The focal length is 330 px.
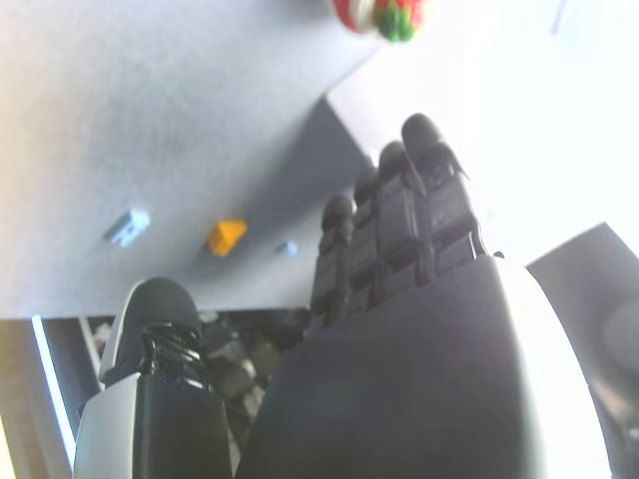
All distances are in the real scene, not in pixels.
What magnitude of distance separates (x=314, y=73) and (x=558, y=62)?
164 mm

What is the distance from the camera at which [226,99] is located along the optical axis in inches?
8.71

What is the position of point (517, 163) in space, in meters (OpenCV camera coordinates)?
(0.112, -0.059, 0.209)

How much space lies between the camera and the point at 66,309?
331mm

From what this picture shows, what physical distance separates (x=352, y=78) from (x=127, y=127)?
163 mm

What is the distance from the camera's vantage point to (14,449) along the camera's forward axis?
40.1 centimetres

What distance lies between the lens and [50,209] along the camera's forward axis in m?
0.220

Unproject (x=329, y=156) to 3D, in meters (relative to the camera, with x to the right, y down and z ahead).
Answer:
(-0.012, -0.104, 0.344)

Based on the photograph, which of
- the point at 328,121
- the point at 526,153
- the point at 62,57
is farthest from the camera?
the point at 328,121

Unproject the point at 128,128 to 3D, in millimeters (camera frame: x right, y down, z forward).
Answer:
(-132, -79, 201)

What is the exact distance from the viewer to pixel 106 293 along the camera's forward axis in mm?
345

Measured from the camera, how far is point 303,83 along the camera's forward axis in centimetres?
24.4

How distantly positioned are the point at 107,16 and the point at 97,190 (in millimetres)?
121

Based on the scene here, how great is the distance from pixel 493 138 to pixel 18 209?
0.312 meters

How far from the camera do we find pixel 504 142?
0.213 m

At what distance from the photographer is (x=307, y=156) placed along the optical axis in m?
0.323

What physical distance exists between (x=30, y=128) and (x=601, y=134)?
325mm

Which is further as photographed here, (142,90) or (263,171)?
(263,171)

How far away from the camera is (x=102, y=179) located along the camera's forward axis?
0.731 feet

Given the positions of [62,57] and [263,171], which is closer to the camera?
[62,57]

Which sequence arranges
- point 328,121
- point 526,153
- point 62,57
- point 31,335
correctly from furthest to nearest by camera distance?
point 31,335 → point 328,121 → point 526,153 → point 62,57

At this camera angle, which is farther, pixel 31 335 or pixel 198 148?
pixel 31 335

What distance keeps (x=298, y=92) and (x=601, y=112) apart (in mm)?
202
